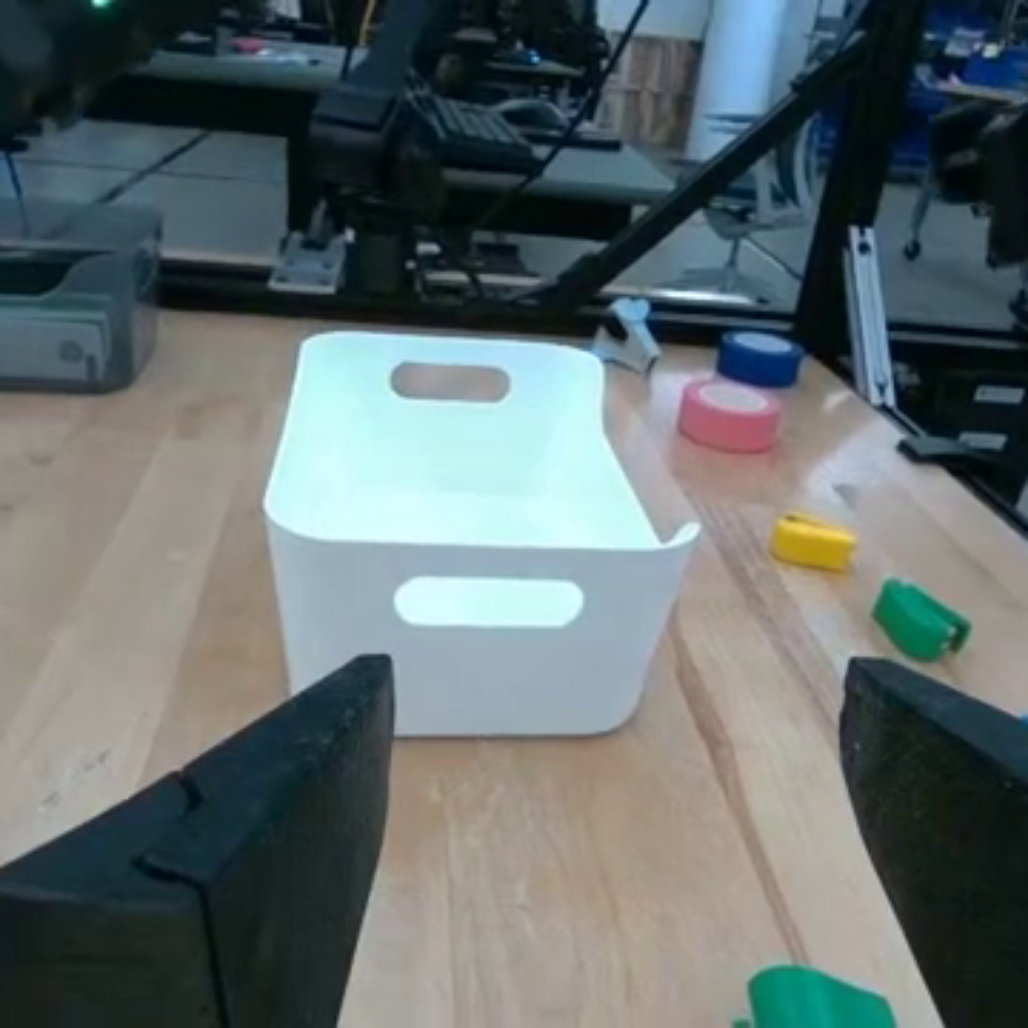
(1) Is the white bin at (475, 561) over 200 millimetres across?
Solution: No
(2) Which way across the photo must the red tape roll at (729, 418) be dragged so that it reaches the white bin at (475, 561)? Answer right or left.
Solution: left
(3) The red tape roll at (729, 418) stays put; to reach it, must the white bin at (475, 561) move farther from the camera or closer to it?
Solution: farther
